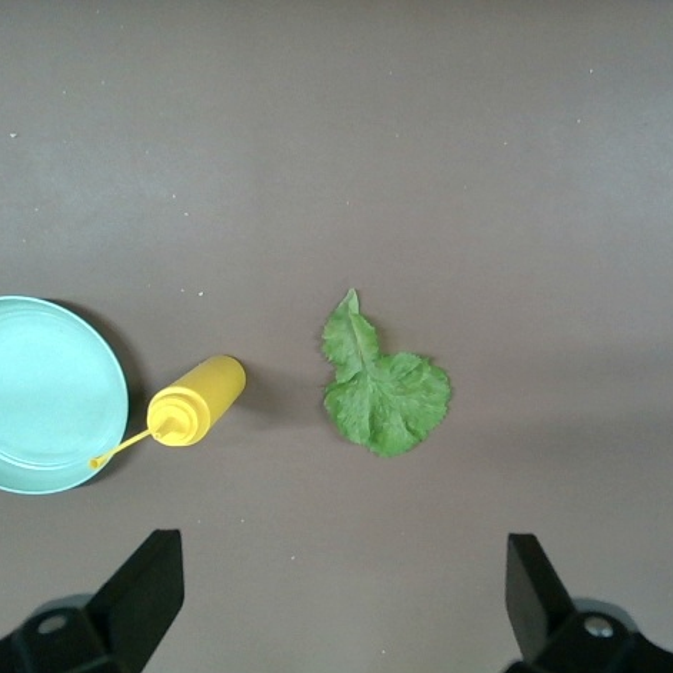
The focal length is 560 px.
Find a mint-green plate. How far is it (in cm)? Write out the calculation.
Position in the image: (26, 385)
Opposite edges: (27, 297), (27, 493)
Apparent size = 493 - 297 = 196 px
Actual size ≈ 19.7 cm
Distance from the camera = focal length * actual size / apparent size = 560 * 19.7 / 196 = 56.3 cm
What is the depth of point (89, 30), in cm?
49.9
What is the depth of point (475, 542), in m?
0.59
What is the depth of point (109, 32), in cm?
49.9
